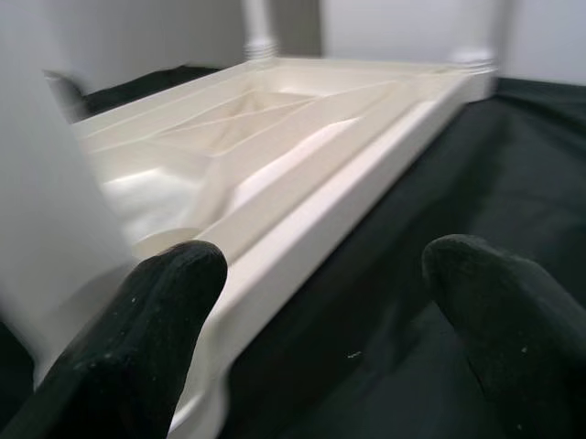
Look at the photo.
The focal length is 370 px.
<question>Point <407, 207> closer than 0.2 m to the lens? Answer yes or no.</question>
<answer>No.</answer>
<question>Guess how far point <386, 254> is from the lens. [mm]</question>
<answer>229 mm.</answer>
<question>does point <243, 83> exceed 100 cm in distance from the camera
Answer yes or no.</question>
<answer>No.</answer>
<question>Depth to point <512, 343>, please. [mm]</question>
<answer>68 mm.</answer>
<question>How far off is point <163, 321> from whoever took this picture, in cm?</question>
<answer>7 cm.</answer>
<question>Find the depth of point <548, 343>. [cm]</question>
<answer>6 cm.</answer>
